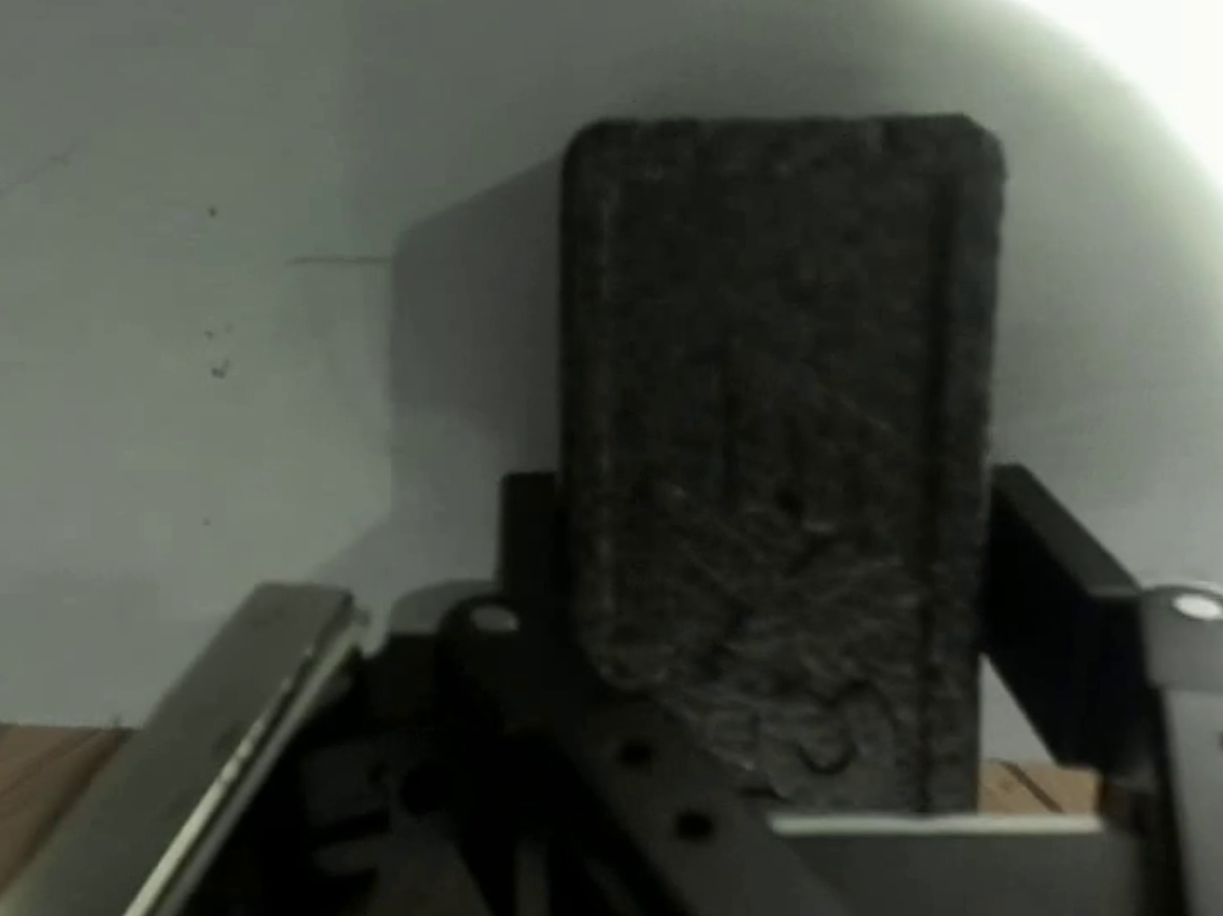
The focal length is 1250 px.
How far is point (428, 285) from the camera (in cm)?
18.1
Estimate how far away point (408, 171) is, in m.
0.180
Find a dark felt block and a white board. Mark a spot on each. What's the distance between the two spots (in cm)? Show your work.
Dark felt block: pixel (783, 347), depth ≈ 14.8 cm
White board: pixel (41, 365), depth ≈ 19.2 cm
Gap in the image plane ≈ 10.6 cm
Depth gap = 19.2 − 14.8 = 4.4 cm
Total distance = √(gap in the image plane² + depth gap²) = √(10.6² + 4.4²) = 11.5 cm
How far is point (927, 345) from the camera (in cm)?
14.6
